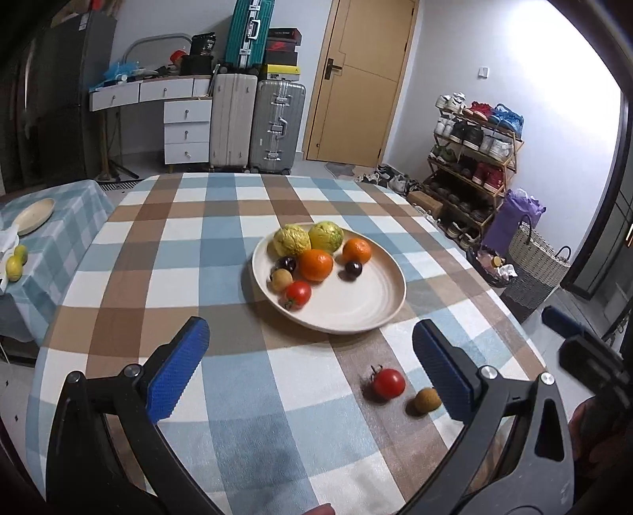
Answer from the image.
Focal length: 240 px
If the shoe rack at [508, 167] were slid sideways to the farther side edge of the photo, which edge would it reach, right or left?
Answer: left
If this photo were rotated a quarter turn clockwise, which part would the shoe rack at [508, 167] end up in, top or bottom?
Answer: bottom
